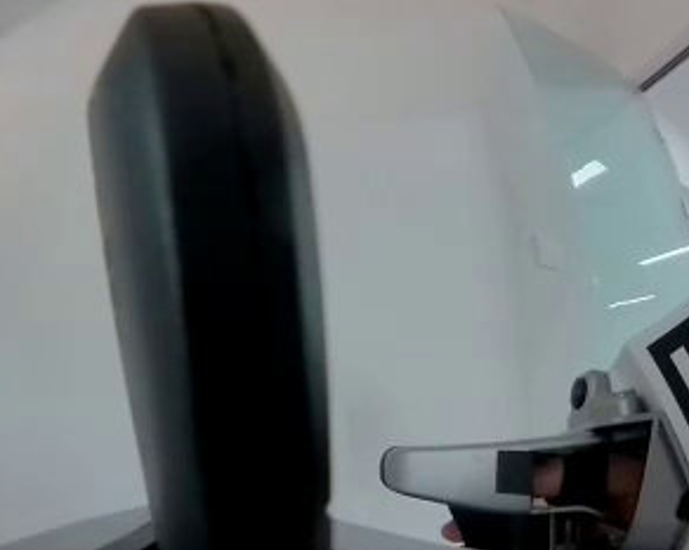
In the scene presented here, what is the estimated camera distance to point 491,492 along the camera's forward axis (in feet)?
0.483

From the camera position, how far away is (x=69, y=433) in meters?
0.516

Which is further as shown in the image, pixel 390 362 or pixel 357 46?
pixel 357 46

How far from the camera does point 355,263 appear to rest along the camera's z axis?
0.812 meters

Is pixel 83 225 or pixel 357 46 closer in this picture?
pixel 83 225

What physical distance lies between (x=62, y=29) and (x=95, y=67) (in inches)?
9.90

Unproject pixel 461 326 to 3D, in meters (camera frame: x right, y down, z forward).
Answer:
(0.272, 0.114, 0.856)

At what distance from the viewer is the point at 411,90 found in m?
1.007

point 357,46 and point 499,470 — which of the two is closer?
point 499,470

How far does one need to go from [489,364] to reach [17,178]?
1.219 m

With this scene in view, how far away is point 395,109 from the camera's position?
968mm

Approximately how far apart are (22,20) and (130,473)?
143.3 centimetres

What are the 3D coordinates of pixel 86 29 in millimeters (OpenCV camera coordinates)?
(-692, -789, 787)

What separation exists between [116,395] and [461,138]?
1.070 metres

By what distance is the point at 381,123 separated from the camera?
940 mm

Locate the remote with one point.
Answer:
[208,355]

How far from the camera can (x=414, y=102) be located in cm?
99.6

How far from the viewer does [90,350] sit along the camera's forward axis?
57.8 centimetres
